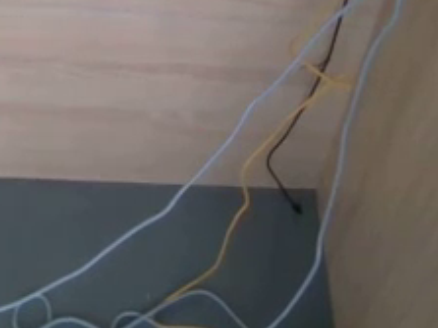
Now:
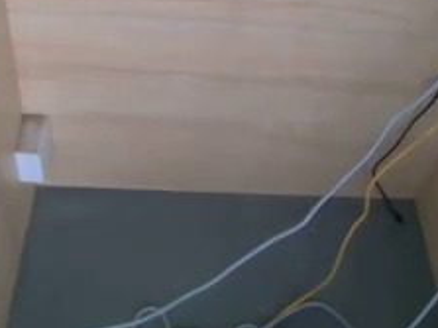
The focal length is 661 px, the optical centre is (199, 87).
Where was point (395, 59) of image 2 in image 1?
[267, 47]
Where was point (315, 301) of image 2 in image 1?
[200, 289]
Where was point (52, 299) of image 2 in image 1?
out of view
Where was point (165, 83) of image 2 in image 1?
[43, 69]
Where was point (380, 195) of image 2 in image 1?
[275, 184]
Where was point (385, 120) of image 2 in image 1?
[271, 109]
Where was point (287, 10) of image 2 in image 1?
out of view
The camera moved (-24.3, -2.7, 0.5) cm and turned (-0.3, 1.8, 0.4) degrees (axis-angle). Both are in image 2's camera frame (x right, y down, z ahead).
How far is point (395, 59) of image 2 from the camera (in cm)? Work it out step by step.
In image 1: (267, 47)
Lens distortion: small
Corrected for the turn = (267, 47) rotated by (0.3, -1.8, -0.4) degrees = (246, 43)
Shift in x = 246 - 395 = -149 px
Pixels from centre = 246 - 199 = 47 px
Depth = (focal length · move right - pixels from centre · move ahead) / shift = (661 · (-24.3) - 47 · 0.5) / (-149) = (-16062.3 - 23.5) / (-149) = -16085.8 / (-149) = 108.0 cm
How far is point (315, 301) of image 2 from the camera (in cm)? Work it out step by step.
In image 1: (200, 289)
Lens distortion: small
Corrected for the turn = (200, 289) rotated by (0.3, -1.8, -0.4) degrees = (181, 285)
Shift in x = 181 - 315 = -134 px
Pixels from centre = 181 - 199 = -18 px
Depth = (focal length · move right - pixels from centre · move ahead) / shift = (661 · (-24.3) - (-18) · 0.5) / (-134) = (-16062.3 - (-9)) / (-134) = -16053.3 / (-134) = 119.8 cm
